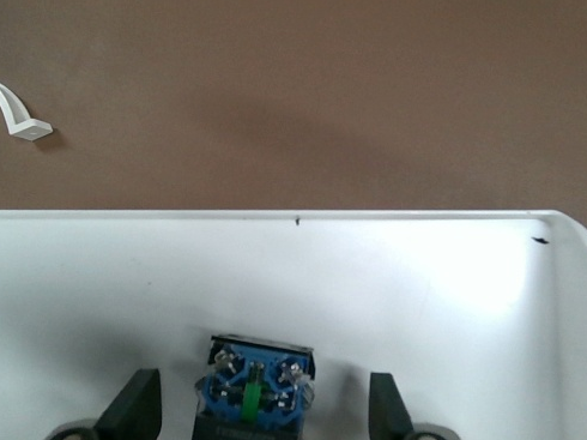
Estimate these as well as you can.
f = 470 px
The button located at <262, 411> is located 1.5 cm from the end effector's fingertips.
